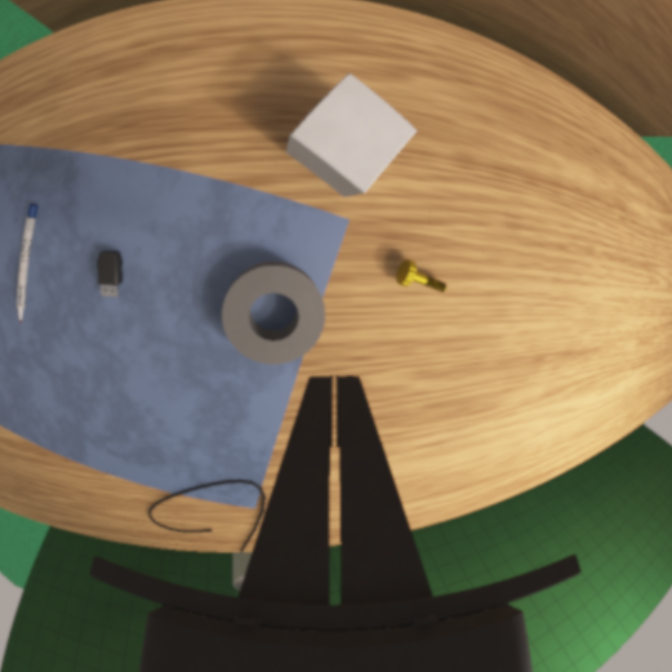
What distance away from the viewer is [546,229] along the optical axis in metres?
0.231

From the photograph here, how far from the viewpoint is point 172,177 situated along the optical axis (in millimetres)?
163

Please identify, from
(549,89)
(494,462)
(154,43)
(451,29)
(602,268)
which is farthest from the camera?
(494,462)

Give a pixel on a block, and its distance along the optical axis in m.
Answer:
(349, 137), 0.134 m

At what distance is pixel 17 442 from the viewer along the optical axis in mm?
203

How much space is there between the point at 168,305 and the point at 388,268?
15.7cm

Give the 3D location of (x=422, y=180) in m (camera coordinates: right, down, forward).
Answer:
(0.061, -0.109, 0.196)

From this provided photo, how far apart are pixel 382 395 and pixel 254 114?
0.233m

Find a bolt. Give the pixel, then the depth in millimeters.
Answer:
[409, 274], 201 millimeters

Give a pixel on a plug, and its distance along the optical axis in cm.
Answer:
[109, 272], 16.6 cm

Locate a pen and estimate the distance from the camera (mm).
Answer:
(25, 257), 146 mm

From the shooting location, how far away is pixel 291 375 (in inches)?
9.15

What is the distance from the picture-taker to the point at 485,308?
247 mm

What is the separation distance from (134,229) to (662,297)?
2.401 feet

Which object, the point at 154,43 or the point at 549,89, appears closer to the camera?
the point at 154,43

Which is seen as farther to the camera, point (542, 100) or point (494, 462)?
point (494, 462)

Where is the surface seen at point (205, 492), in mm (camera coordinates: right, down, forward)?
(-129, 157, 264)

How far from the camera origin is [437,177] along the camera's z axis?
7.75 inches

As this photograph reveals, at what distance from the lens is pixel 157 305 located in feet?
0.629

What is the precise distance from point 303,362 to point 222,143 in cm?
16.4

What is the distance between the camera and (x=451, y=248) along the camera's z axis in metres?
0.220
